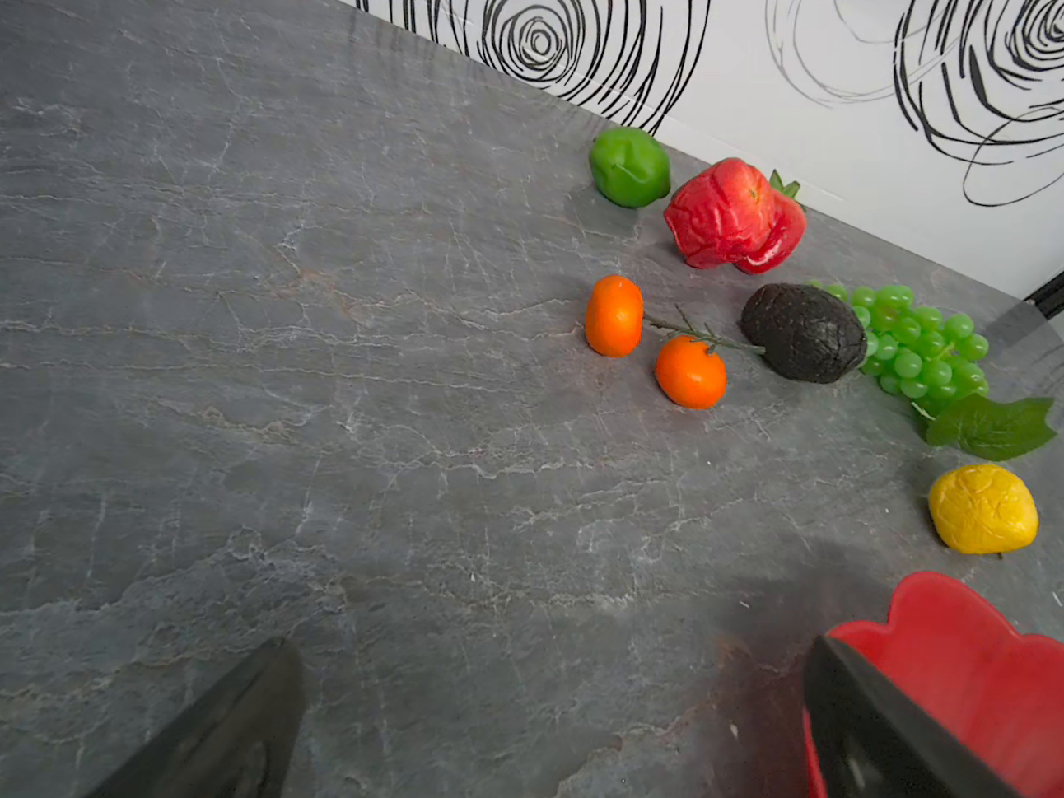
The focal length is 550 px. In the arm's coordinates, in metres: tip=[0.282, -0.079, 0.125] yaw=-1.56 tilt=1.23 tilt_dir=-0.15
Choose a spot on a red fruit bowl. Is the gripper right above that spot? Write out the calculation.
Red fruit bowl: at (1009, 690)
Spot straight below the gripper: (399, 767)
Offset right in the image: about 0.278 m
Offset up in the image: about 0.035 m
Image right, in the arm's axes = (cos(yaw), sin(yaw)) = (cos(-1.56), sin(-1.56)) = (0.011, -1.000)
Image up, in the arm's axes = (-sin(yaw), cos(yaw)) = (1.000, 0.011)
Move = offset right * image right + offset up * image up = 0.278 * (0.011, -1.000) + 0.035 * (1.000, 0.011) = (0.038, -0.278) m
Target = tip + move = (0.282, -0.079) + (0.038, -0.278) = (0.320, -0.357) m
Distance to move = sqrt(0.038^2 + (-0.278)^2) = 0.281 m
Lined up (within 0.02 m)? 0.281 >= 0.02, so no
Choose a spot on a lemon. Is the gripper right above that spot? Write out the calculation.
Lemon: at (982, 501)
Spot straight below the gripper: (399, 767)
Offset right in the image: about 0.323 m
Offset up in the image: about 0.133 m
Image right, in the arm's axes = (cos(yaw), sin(yaw)) = (cos(-1.56), sin(-1.56)) = (0.011, -1.000)
Image up, in the arm's axes = (-sin(yaw), cos(yaw)) = (1.000, 0.011)
Move = offset right * image right + offset up * image up = 0.323 * (0.011, -1.000) + 0.133 * (1.000, 0.011) = (0.137, -0.322) m
Target = tip + move = (0.282, -0.079) + (0.137, -0.322) = (0.419, -0.401) m
Distance to move = sqrt(0.137^2 + (-0.322)^2) = 0.350 m
Lined up (within 0.02 m)? 0.350 >= 0.02, so no
